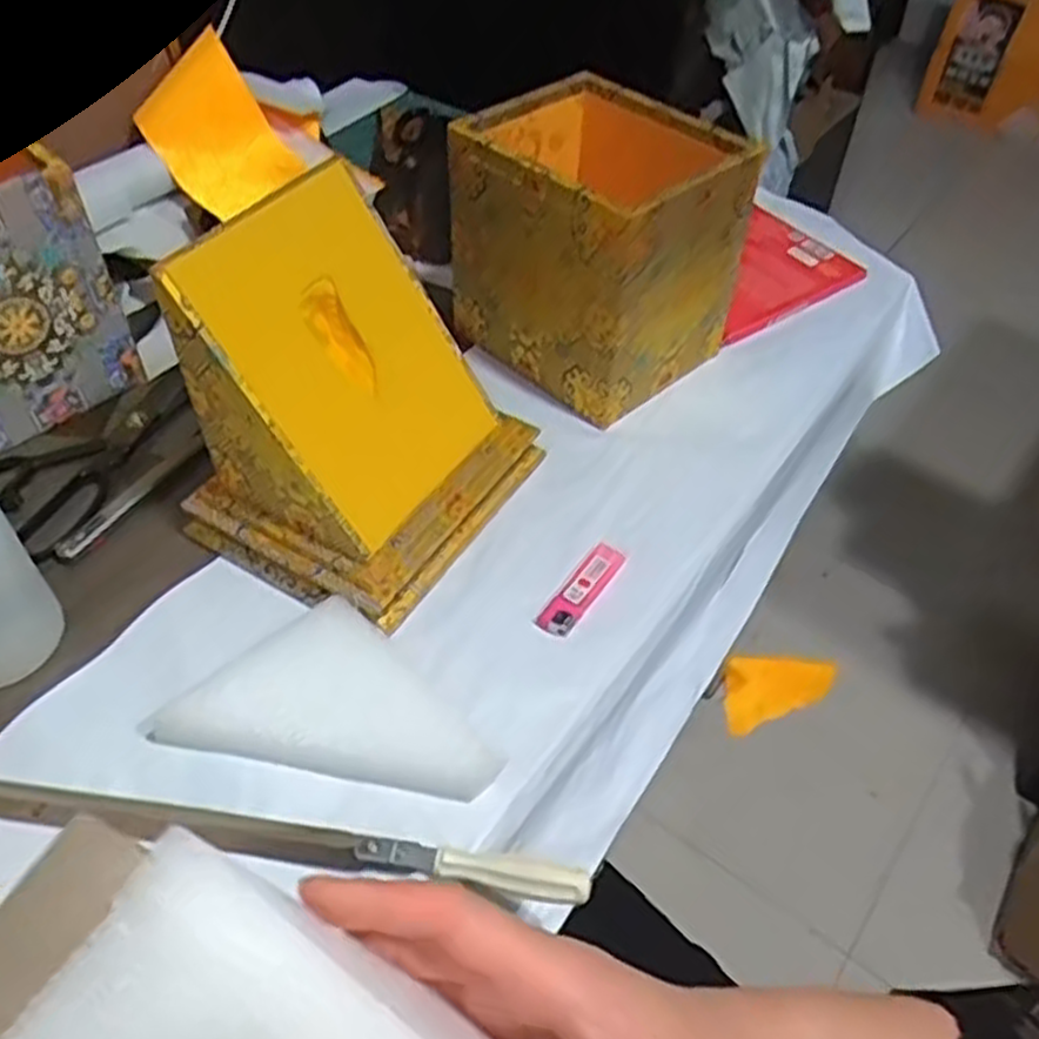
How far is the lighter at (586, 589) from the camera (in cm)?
57.9
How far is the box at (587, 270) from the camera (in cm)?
70.7
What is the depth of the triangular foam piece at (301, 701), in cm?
51.4
